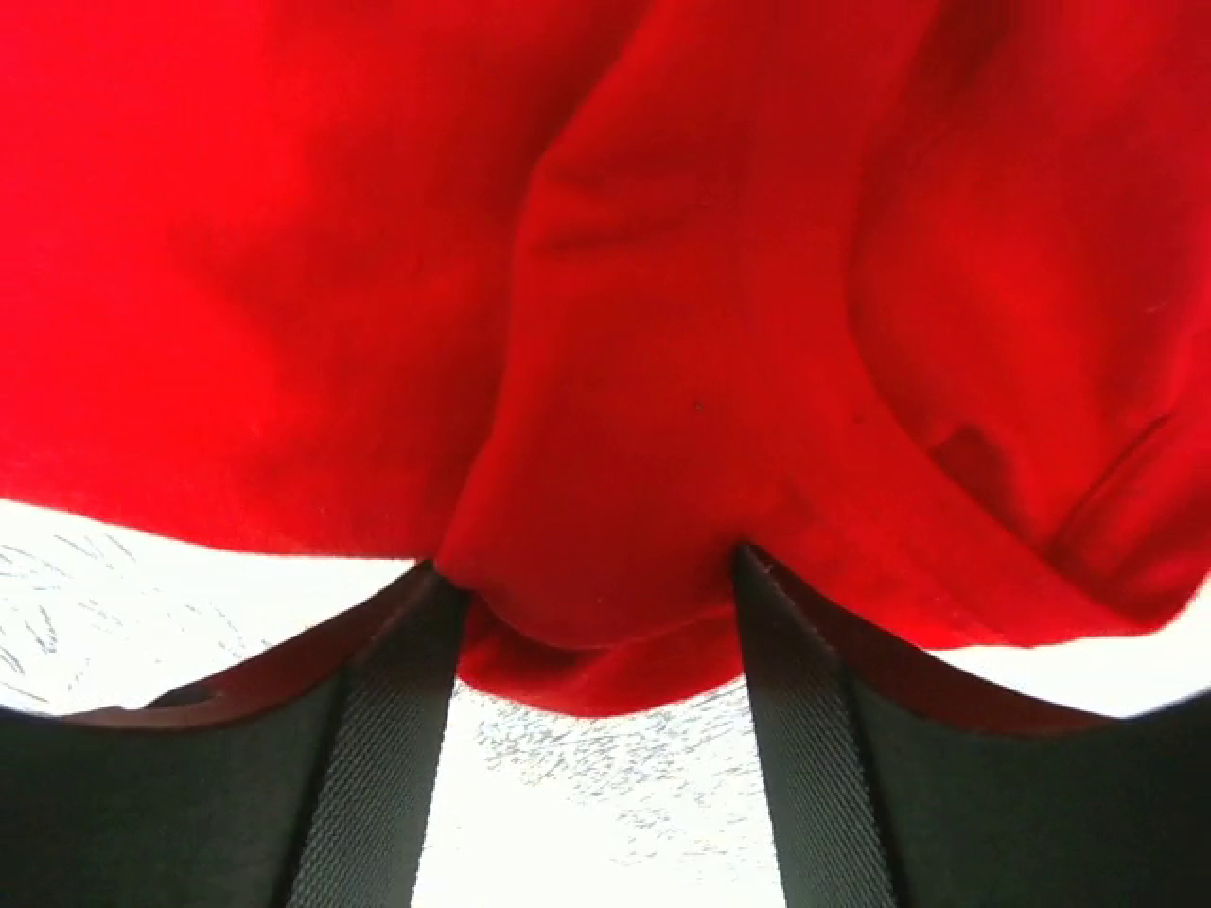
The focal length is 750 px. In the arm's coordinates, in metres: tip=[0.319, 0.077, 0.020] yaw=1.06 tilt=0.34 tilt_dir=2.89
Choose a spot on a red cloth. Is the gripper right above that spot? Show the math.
Red cloth: pixel (557, 297)
Spot straight below the gripper: (599, 557)
Offset right in the picture ≈ -0.007 m
Offset up in the picture ≈ 0.053 m
Picture right, in the arm's axes = (cos(yaw), sin(yaw)) = (cos(1.06), sin(1.06)) = (0.489, 0.872)
Picture up, in the arm's axes = (-sin(yaw), cos(yaw)) = (-0.872, 0.489)
Move = offset right · picture right + offset up · picture up = -0.007 · (0.489, 0.872) + 0.053 · (-0.872, 0.489) = (-0.050, 0.020) m
New position = tip + move = (0.319, 0.077) + (-0.050, 0.020) = (0.269, 0.097) m
Length of the move = √((-0.050)² + 0.020²) = 0.054 m
Lined up (within 0.02 m)? 0.054 ≥ 0.02, so no
